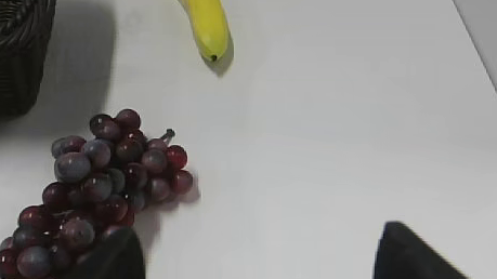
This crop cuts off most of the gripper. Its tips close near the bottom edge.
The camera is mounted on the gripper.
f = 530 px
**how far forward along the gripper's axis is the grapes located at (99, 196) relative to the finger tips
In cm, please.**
18.1 cm.

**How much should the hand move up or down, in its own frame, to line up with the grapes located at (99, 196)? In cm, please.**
Down 7.7 cm.

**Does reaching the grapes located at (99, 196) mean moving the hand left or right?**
Left.

